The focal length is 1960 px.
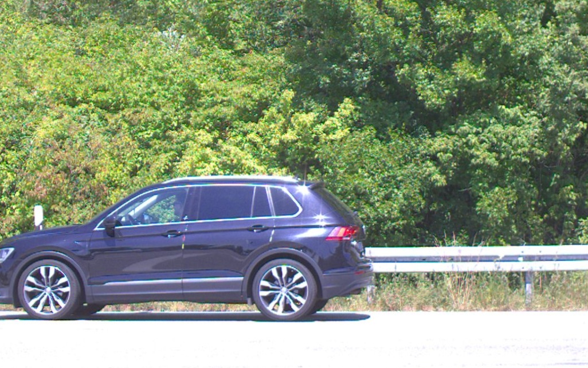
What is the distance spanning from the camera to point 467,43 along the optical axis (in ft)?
87.9

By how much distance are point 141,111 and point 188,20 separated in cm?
876

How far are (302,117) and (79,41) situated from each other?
10136 millimetres

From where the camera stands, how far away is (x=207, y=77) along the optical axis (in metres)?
28.9

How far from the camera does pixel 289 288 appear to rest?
71.7ft

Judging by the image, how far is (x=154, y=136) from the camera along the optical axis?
95.5 feet

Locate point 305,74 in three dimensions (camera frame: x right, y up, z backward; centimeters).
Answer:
(15, 153, -2767)

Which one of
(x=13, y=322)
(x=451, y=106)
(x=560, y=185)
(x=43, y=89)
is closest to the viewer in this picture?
(x=13, y=322)

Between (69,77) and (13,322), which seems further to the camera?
(69,77)

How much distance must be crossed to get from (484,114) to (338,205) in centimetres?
675

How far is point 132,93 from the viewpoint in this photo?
30483mm

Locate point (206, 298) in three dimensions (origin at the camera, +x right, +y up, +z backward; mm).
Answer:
(-989, -1272, -22109)

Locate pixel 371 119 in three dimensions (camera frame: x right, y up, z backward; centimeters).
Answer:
(106, 87, -2701)

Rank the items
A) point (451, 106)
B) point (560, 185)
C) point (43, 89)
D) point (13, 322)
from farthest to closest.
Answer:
point (43, 89) → point (560, 185) → point (451, 106) → point (13, 322)

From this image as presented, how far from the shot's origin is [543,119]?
1033 inches

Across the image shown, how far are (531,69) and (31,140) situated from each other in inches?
303

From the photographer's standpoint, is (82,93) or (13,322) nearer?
(13,322)

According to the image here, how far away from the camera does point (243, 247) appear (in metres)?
21.6

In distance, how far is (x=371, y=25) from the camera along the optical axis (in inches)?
1074

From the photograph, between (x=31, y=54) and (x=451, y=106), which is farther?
(x=31, y=54)

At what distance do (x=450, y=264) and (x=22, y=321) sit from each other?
595 cm

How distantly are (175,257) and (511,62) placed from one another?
6.67 m

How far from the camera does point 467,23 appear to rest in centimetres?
2620
